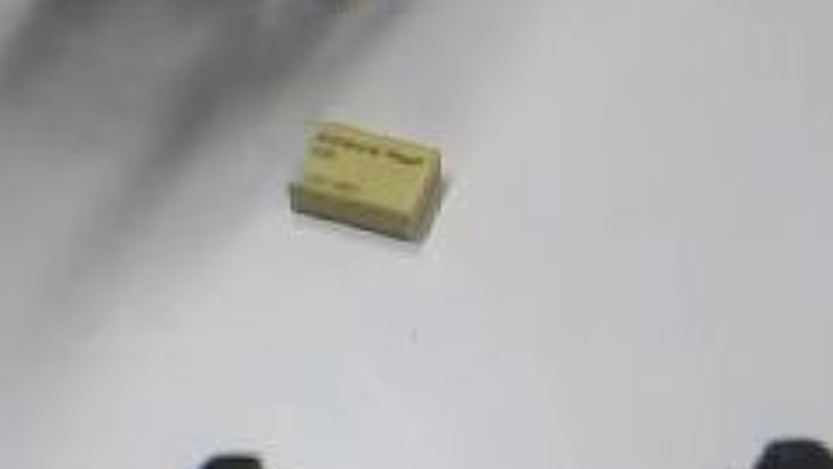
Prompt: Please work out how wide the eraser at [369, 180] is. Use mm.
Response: 22 millimetres

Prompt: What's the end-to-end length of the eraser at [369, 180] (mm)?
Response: 31 millimetres

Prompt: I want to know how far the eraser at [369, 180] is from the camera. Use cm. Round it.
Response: 38 centimetres

